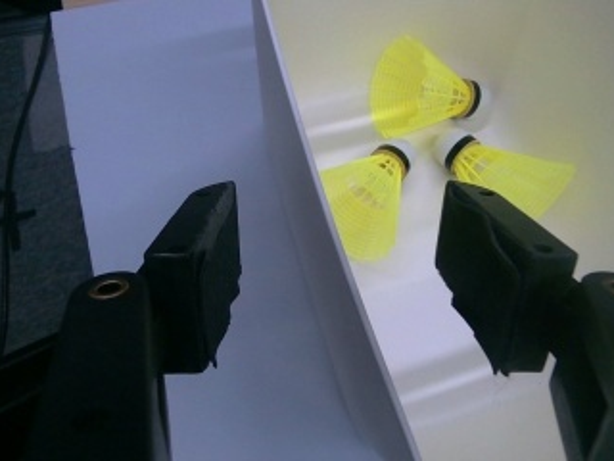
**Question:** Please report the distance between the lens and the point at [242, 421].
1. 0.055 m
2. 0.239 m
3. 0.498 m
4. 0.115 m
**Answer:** 2

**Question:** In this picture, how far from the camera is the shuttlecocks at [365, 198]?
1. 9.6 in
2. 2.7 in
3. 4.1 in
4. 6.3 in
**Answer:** 1

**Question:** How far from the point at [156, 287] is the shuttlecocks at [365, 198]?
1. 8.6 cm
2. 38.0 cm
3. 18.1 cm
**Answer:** 3

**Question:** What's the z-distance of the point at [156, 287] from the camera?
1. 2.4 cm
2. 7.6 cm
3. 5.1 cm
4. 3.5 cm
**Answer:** 2

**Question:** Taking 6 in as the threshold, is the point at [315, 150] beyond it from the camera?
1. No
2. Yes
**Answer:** 2

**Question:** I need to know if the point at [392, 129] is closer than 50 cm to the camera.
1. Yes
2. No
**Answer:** 1

